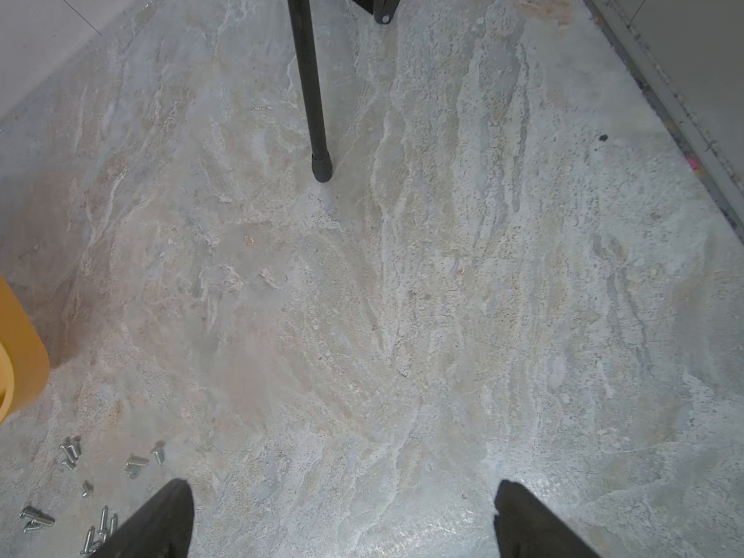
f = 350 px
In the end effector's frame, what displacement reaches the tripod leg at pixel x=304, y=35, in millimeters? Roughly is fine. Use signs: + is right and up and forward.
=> [-27, +129, +201]
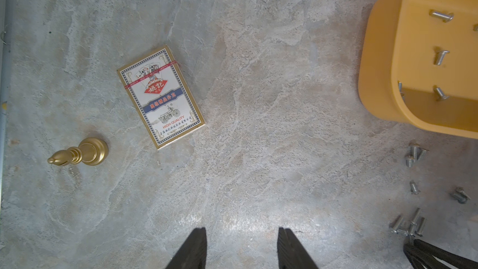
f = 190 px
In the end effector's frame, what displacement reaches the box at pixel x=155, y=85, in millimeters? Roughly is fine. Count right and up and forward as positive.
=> [-92, +37, +127]
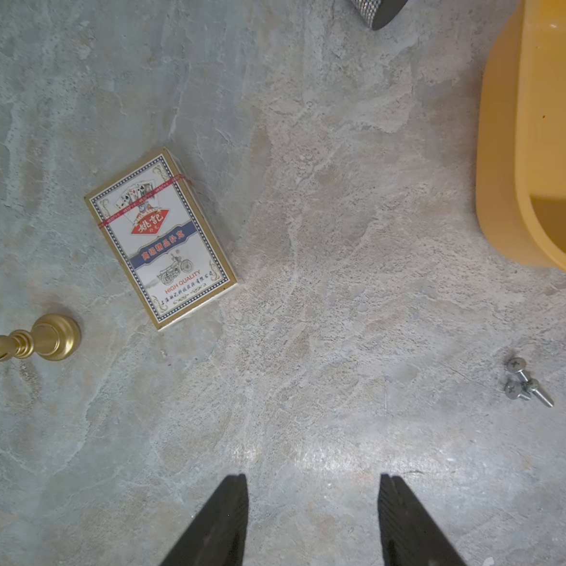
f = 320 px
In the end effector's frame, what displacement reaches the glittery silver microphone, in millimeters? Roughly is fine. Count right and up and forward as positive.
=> [+37, +140, +175]
